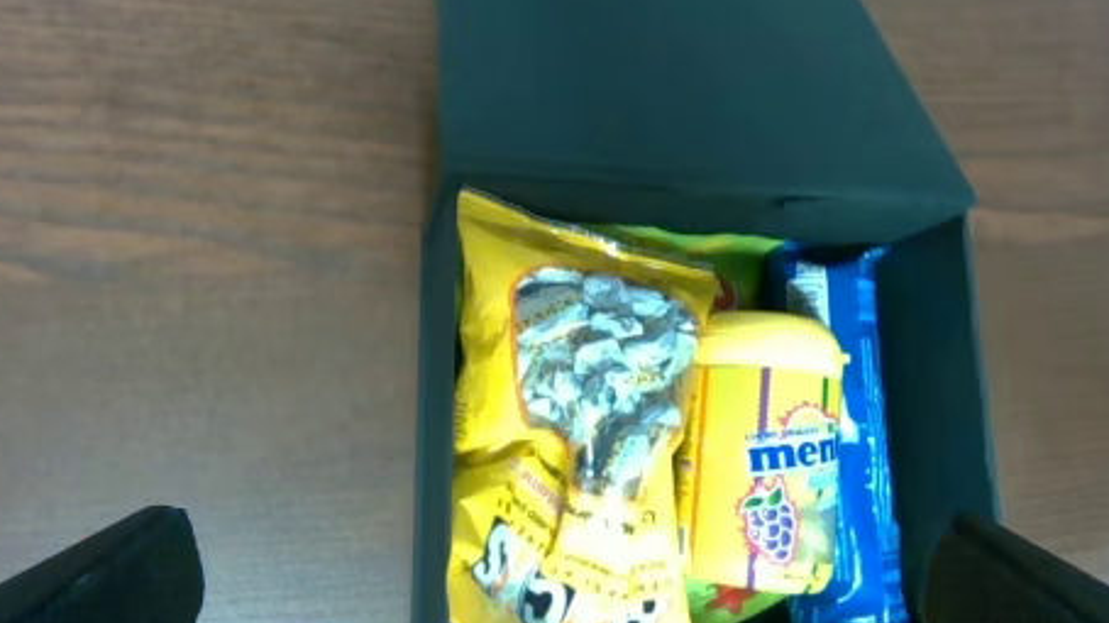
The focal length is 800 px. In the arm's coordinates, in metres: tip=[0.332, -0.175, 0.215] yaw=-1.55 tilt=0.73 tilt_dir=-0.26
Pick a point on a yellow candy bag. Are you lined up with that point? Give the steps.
Yellow candy bag: at (585, 311)
Going straight down, the gripper lands at: (415, 494)
Offset right in the picture ≈ 0.047 m
Offset up in the picture ≈ 0.059 m
Picture right, in the arm's axes = (cos(yaw), sin(yaw)) = (cos(-1.55), sin(-1.55)) = (0.021, -1.000)
Picture up, in the arm's axes = (-sin(yaw), cos(yaw)) = (1.000, 0.021)
Move = offset right · picture right + offset up · picture up = 0.047 · (0.021, -1.000) + 0.059 · (1.000, 0.021) = (0.060, -0.046) m
New position = tip + move = (0.332, -0.175) + (0.060, -0.046) = (0.392, -0.221) m
Length of the move = √(0.060² + (-0.046)²) = 0.076 m
Lined up (within 0.02 m)? 0.076 ≥ 0.02, so no
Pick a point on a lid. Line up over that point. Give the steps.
Lid: at (665, 59)
Going straight down, the gripper lands at: (415, 494)
Offset right in the picture ≈ 0.084 m
Offset up in the picture ≈ 0.163 m
Picture right, in the arm's axes = (cos(yaw), sin(yaw)) = (cos(-1.55), sin(-1.55)) = (0.021, -1.000)
Picture up, in the arm's axes = (-sin(yaw), cos(yaw)) = (1.000, 0.021)
Move = offset right · picture right + offset up · picture up = 0.084 · (0.021, -1.000) + 0.163 · (1.000, 0.021) = (0.165, -0.081) m
New position = tip + move = (0.332, -0.175) + (0.165, -0.081) = (0.497, -0.256) m
Length of the move = √(0.165² + (-0.081)²) = 0.184 m
Lined up before the move (within 0.02 m)? 0.184 ≥ 0.02, so no
